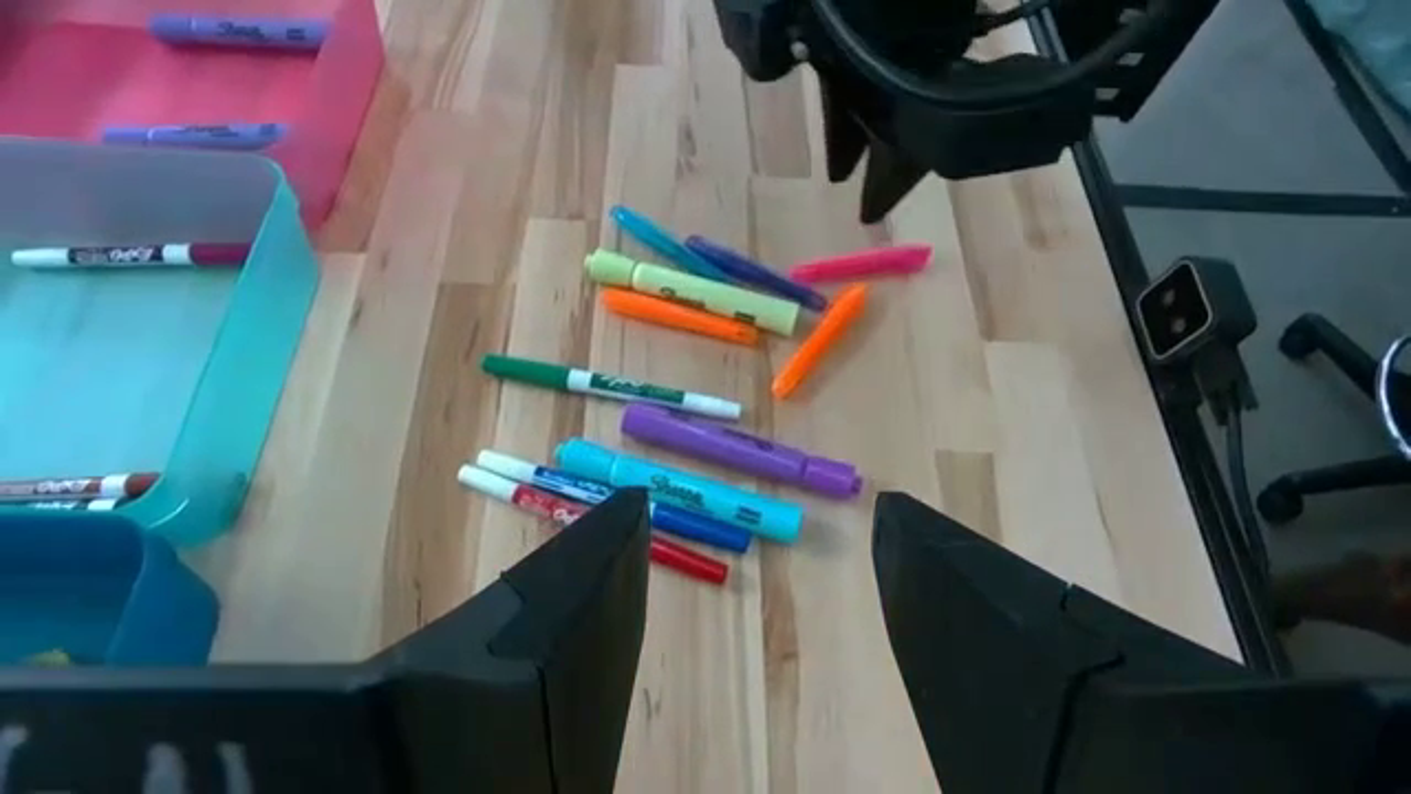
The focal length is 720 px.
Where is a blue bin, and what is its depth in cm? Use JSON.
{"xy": [104, 603], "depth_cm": 30.9}
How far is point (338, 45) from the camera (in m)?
0.410
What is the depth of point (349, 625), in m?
0.314
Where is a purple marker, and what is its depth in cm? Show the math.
Location: (653, 426)
Edge pixels: (624, 415), (860, 486)
Apparent size = sqrt((860 - 624)^2 + (486 - 415)^2) = 246 px
Actual size: about 12.0 cm
Distance from the camera = focal length * actual size / apparent size = 720 * 12.0 / 246 = 35.1 cm
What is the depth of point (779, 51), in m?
0.267
